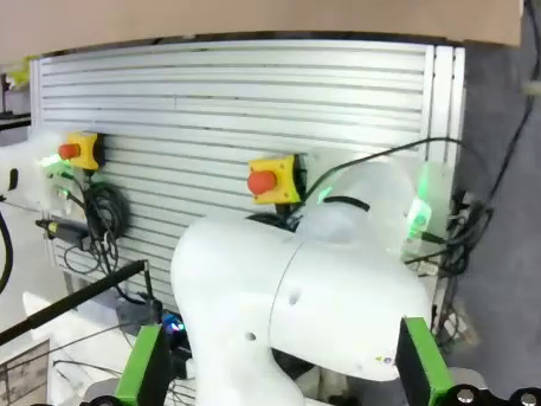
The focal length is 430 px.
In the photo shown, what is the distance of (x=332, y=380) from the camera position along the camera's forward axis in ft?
3.024

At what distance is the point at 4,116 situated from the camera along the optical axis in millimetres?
2265

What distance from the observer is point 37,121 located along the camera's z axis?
105.2 cm

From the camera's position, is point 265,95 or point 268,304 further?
point 265,95

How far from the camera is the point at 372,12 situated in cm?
50.1

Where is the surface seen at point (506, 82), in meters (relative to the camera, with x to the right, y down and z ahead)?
(0.741, -0.384, 1.181)

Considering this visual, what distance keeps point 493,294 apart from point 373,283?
1.285m

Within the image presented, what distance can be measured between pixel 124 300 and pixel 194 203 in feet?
1.184

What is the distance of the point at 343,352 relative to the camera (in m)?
0.323

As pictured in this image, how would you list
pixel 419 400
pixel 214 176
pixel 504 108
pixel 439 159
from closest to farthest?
1. pixel 419 400
2. pixel 439 159
3. pixel 214 176
4. pixel 504 108

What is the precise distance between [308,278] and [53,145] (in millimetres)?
871

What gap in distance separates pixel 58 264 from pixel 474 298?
139.1 centimetres

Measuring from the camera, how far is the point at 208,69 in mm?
779

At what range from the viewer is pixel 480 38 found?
45.1cm

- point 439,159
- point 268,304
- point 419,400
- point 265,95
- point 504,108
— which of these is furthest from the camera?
point 504,108

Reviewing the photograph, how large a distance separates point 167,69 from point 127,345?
0.639m

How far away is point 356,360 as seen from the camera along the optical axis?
1.051ft

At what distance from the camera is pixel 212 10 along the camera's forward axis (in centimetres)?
59.5

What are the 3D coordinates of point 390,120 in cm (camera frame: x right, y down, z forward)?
(19.0, -13.2, 65.8)

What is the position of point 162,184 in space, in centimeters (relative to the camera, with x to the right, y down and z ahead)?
(-23.0, -4.1, 90.2)

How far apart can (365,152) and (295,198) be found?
140mm

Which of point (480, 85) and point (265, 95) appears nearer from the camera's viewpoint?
point (265, 95)

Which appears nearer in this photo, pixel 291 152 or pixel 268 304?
pixel 268 304
